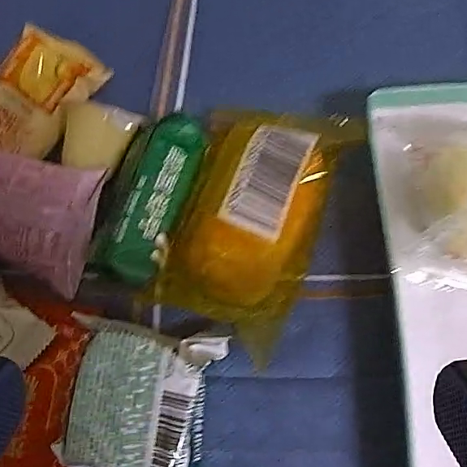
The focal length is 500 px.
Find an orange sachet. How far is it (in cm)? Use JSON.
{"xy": [38, 90], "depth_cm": 24.9}
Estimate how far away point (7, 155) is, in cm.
21.8
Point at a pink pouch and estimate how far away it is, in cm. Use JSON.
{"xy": [6, 204], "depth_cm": 20.6}
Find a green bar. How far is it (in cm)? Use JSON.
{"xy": [148, 200], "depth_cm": 20.1}
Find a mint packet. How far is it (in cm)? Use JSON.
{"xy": [127, 407], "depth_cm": 18.4}
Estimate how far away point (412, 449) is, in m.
0.164
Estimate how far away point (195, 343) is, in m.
0.201
